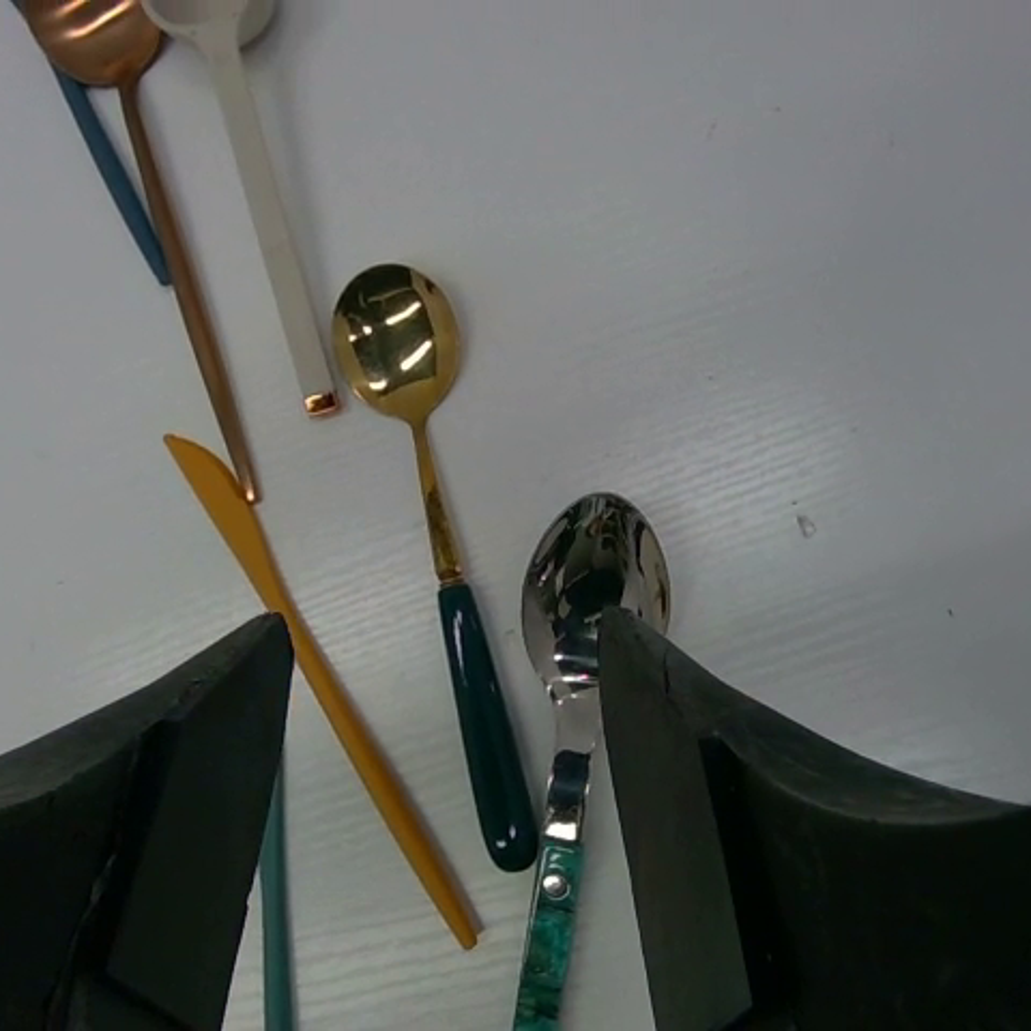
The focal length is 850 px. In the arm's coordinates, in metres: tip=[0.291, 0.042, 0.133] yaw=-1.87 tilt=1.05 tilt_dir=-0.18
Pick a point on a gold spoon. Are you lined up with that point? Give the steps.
Gold spoon: pixel (97, 41)
Going straight down, the gripper lands at: (527, 643)
Offset right in the image ≈ -0.143 m
Offset up in the image ≈ 0.209 m
Image right, in the arm's axes = (cos(yaw), sin(yaw)) = (cos(-1.87), sin(-1.87)) = (-0.295, -0.956)
Image up, in the arm's axes = (-sin(yaw), cos(yaw)) = (0.956, -0.295)
Move = offset right · image right + offset up · image up = -0.143 · (-0.295, -0.956) + 0.209 · (0.956, -0.295) = (0.242, 0.075) m
Target = tip + move = (0.291, 0.042) + (0.242, 0.075) = (0.533, 0.117) m
Distance to move = √(0.242² + 0.075²) = 0.253 m
Lined up (within 0.02 m)? 0.253 ≥ 0.02, so no
